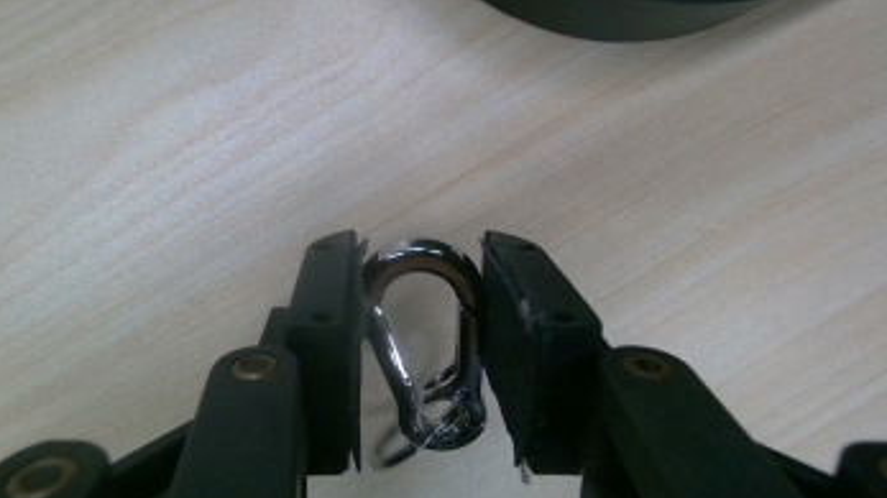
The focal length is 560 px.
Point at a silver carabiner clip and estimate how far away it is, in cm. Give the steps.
Position in the image: (446, 432)
Opposite edges: (418, 240), (437, 448)
Size in pixels = √((437 − 418)² + (448 − 240)²) = 209 px
Real size ≈ 4.1 cm
Depth = focal length × real size ÷ size in pixels = 560 × 4.1 ÷ 209 = 11.0 cm
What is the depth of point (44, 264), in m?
0.135
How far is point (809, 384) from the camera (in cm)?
15.6
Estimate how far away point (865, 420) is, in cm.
15.8
